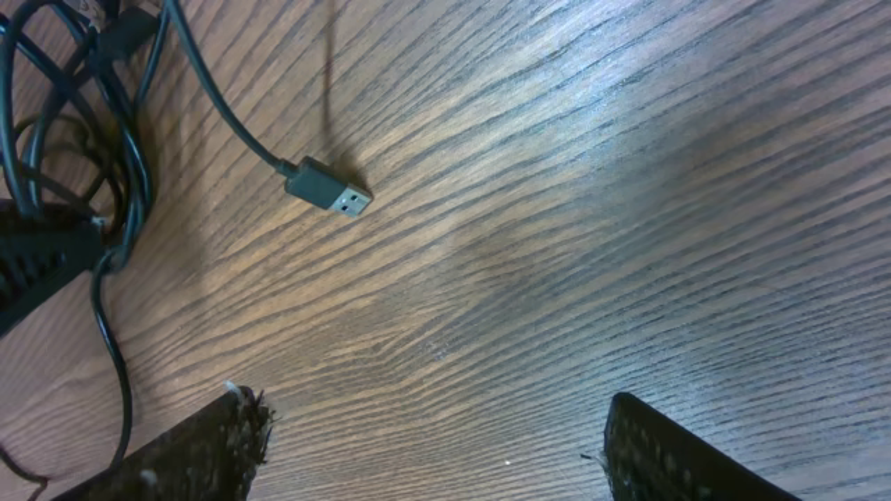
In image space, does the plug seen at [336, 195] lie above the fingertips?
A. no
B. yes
B
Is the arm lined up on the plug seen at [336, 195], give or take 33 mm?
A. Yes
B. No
B
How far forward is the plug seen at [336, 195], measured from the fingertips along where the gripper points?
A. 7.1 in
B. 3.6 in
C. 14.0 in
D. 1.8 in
B
